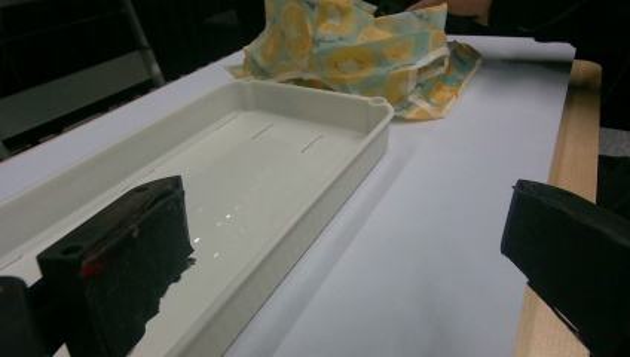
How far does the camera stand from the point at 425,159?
0.917 feet

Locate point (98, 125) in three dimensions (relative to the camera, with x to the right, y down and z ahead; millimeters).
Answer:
(-275, -68, 407)

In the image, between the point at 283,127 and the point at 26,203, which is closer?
the point at 26,203

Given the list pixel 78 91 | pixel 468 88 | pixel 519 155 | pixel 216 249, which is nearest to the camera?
pixel 216 249

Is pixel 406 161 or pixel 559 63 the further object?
pixel 559 63

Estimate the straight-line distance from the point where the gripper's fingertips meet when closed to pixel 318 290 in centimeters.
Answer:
9.8

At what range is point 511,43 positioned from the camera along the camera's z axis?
47.6 centimetres

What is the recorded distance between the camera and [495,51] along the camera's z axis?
0.459 meters

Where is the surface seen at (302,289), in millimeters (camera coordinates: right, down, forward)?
(-8, 66, 194)

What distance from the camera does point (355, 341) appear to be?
6.54 inches

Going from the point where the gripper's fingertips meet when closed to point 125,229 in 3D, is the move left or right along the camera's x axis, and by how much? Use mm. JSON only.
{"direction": "left", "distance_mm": 47}

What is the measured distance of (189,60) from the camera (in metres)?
1.717

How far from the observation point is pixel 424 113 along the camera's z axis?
1.083 feet

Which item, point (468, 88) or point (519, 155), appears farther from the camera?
point (468, 88)

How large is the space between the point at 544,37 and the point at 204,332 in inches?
18.58

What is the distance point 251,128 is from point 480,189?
0.231m

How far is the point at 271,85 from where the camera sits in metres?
0.351

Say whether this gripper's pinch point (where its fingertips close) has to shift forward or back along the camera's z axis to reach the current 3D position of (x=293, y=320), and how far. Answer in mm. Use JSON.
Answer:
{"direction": "forward", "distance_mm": 66}

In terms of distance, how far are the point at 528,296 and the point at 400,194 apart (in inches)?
4.12

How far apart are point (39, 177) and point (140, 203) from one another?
0.349 metres

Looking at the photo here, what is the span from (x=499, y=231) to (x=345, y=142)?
152 mm

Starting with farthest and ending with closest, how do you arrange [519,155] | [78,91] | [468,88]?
[78,91] → [468,88] → [519,155]

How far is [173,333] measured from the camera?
0.588ft

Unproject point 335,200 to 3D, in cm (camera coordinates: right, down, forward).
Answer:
(1.4, 1.5, 22.5)

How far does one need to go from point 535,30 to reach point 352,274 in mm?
373

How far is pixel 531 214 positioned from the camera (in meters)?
0.079

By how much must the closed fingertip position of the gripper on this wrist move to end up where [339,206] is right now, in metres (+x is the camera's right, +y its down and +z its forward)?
(0.008, 0.012, 0.123)
